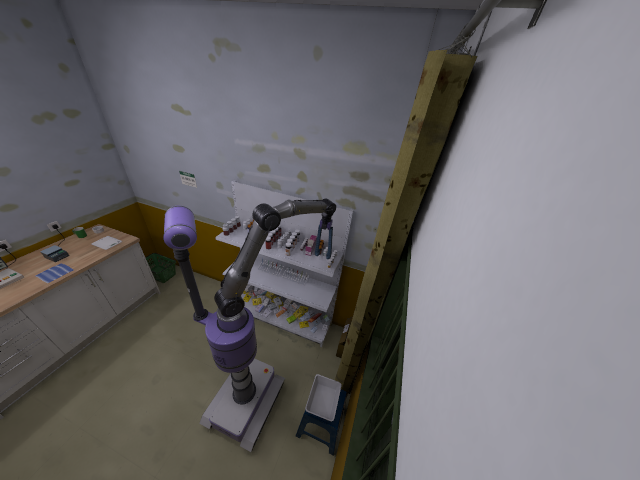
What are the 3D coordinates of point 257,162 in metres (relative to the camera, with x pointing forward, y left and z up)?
(2.135, 0.569, 0.706)

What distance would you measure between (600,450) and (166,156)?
10.228 ft

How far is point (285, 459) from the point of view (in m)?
1.89

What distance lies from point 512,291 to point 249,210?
2.37 meters

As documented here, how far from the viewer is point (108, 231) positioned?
2.62 metres

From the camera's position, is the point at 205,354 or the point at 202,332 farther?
the point at 202,332

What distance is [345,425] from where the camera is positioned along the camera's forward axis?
1.87m

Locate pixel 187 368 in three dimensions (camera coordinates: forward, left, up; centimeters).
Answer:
(238.2, 134.7, -130.6)

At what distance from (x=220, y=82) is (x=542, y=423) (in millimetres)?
2398

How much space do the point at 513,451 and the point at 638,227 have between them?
0.637 ft

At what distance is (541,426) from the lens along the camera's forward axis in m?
0.18

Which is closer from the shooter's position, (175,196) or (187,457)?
(187,457)

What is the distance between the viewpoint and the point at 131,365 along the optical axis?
2357mm

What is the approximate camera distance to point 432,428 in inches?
13.90

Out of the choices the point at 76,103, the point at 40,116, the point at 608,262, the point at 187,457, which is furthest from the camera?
the point at 76,103

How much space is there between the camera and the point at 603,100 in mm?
207

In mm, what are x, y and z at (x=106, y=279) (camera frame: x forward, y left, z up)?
(2419, 2203, -408)

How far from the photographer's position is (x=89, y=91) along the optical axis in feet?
7.65

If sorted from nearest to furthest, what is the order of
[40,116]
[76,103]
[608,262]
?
[608,262], [40,116], [76,103]

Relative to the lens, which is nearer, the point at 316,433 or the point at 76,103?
the point at 316,433

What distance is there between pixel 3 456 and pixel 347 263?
10.047ft

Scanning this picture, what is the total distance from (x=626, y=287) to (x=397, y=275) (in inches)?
50.16

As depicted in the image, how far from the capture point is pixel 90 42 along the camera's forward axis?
2093 millimetres
